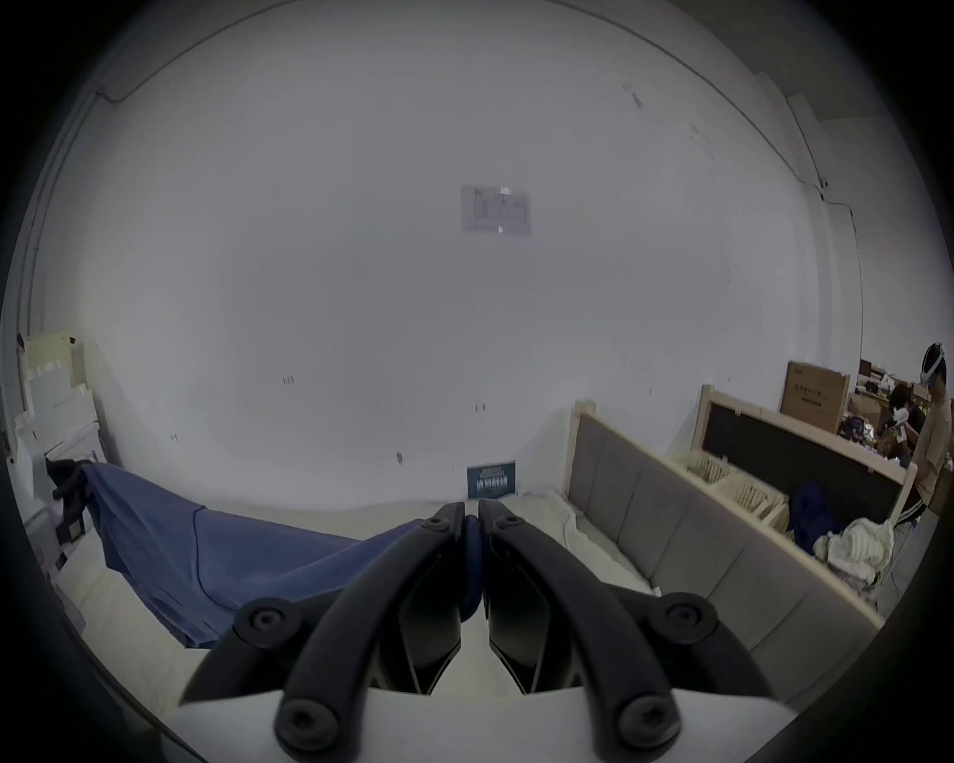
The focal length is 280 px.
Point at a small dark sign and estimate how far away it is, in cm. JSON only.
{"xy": [495, 481], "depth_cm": 96.2}
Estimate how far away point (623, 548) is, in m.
0.528
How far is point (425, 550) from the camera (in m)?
0.072
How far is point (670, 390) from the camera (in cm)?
111.4
